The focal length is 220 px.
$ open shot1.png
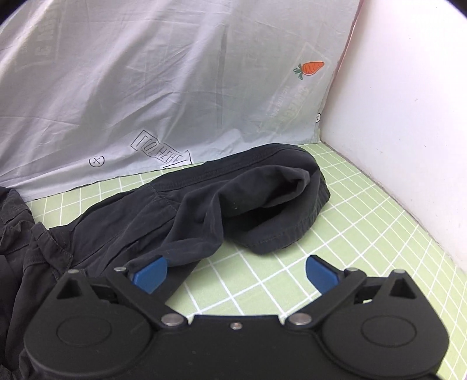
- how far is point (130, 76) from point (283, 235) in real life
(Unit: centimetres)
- The Euclidean distance from point (283, 235) to point (130, 76) measures 30.9 centimeters.
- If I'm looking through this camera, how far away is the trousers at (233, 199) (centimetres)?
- The depth at the trousers at (233, 199) is 21.7 centimeters.
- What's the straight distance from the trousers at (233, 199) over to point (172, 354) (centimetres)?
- The trousers at (233, 199) and point (172, 354) are 18.1 centimeters apart.
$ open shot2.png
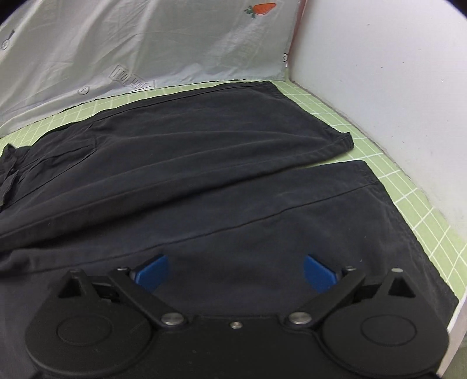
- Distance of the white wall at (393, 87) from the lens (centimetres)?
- The estimated depth of the white wall at (393, 87) from the camera is 27.0 centimeters.
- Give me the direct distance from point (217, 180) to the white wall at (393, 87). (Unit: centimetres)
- As the crow flies, point (217, 180) to the white wall at (393, 87) is 34.8 centimeters.
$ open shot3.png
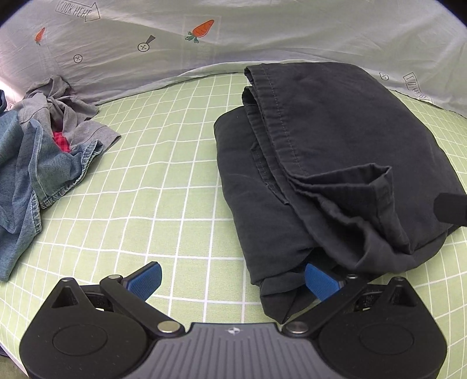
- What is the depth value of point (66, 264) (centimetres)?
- The distance between the camera and point (66, 264) comes out to 23.9 centimeters.
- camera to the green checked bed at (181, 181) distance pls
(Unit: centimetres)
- Relative to the camera, the green checked bed at (181, 181) sits at a depth of 28.7 centimeters.
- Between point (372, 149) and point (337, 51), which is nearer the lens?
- When point (337, 51) and point (372, 149) are compared by distance to the camera, the closer is point (372, 149).
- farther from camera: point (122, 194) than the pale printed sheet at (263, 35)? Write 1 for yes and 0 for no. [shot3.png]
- 0
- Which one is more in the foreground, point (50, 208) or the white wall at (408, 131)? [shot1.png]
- In the comparison between point (50, 208) and the white wall at (408, 131), the closer to the camera is point (50, 208).
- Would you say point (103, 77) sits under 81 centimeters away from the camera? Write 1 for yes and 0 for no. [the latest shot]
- 1
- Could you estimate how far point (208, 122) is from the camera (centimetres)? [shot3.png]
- The distance between the lens and point (208, 122) is 34.3 centimeters.
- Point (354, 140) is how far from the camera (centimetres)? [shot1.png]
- From where the picture was taken, point (354, 140) is about 45.3 centimeters away.
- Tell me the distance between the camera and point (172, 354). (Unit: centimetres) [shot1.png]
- The distance between the camera and point (172, 354) comes out to 4.2 centimeters.
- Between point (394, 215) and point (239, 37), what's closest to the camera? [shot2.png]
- Between point (394, 215) and point (239, 37), the lens is nearest to point (394, 215).
